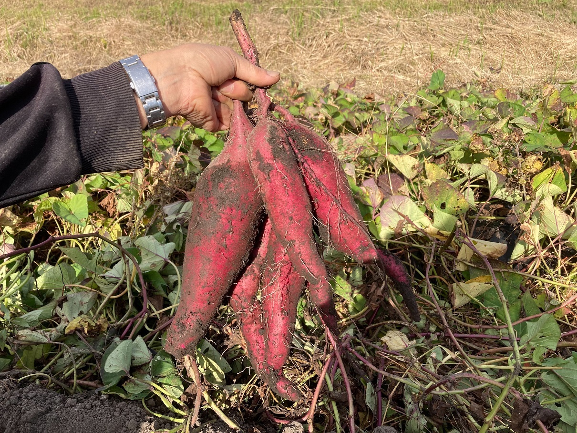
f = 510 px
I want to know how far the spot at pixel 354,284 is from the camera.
509 mm
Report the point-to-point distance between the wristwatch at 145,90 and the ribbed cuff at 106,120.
45 mm
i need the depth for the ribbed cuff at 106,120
416 mm
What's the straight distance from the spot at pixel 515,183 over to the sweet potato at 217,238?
350 mm
